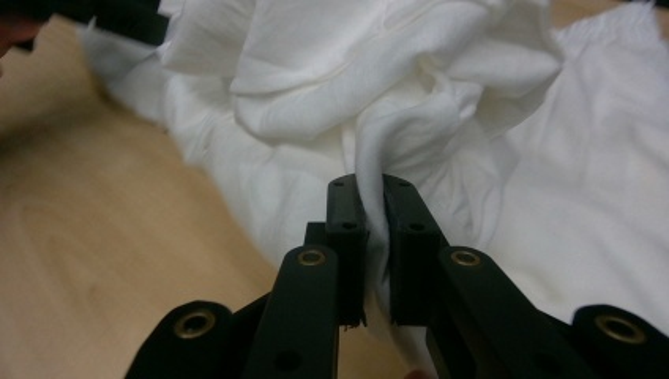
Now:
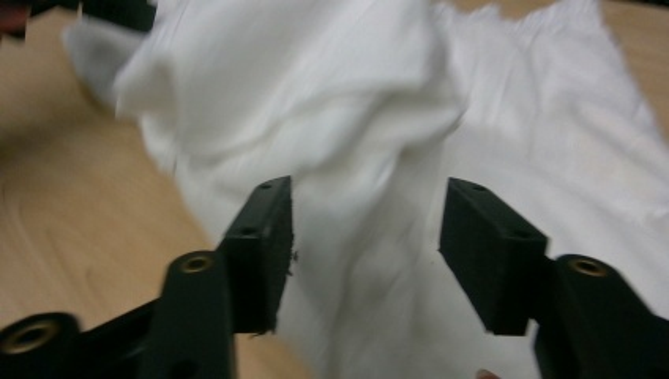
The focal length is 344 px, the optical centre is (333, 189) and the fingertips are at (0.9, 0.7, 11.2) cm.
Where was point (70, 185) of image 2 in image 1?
[75, 188]
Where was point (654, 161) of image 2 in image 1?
out of view
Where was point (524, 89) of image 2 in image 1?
[576, 106]
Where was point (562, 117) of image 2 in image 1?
[620, 141]
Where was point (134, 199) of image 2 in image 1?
[143, 207]
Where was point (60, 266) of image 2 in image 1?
[62, 281]
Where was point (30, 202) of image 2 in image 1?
[34, 208]
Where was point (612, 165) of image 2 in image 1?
out of view
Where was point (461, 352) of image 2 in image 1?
out of view
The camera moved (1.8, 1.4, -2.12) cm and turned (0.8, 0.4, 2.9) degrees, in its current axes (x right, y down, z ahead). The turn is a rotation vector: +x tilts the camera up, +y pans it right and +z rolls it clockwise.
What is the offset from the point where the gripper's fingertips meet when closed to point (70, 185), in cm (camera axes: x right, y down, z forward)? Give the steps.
In image 1: (75, 188)
Lens distortion: small
Corrected for the turn = (75, 188) rotated by (-0.8, -0.4, -2.9) degrees = (72, 206)
Shift in y = 206 - 185 = 21 px
Pixels from centre = 206 - 189 = 17 px
Depth = (focal length × move down - pixels from centre × move ahead) / shift = (344 × 1.4 - 17 × (-2.12)) / 21 = (481.6 - (-36.04)) / 21 = 517.64 / 21 = 24.6 cm
Right of the camera ≈ -19.0 cm
Down from the camera ≈ -0.3 cm
From the fingertips = (right, down, depth) - fingertips = (-19.0, -0.3, 24.6) - (0.9, 0.7, 11.2) = (-19.9, -1.0, 13.4) cm
If I closed now, would that point be between the fingertips? no
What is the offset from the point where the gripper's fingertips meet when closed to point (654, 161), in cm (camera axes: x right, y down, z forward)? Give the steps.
In image 1: out of view, so can't triangulate
Depth by eye ≈ 21.4 cm
Right of the camera = (x - centre x) × depth / focal length = (654 - 333) × 21.4 / 344 = 20.0 cm
Down from the camera = (y - centre y) × depth / focal length = (161 - 189) × 21.4 / 344 = -1.7 cm
From the fingertips = (right, down, depth) - fingertips = (20.0, -1.7, 21.4) - (0.9, 0.7, 11.2) = (19.1, -2.4, 10.2) cm
If I closed now, would that point be between the fingertips? no
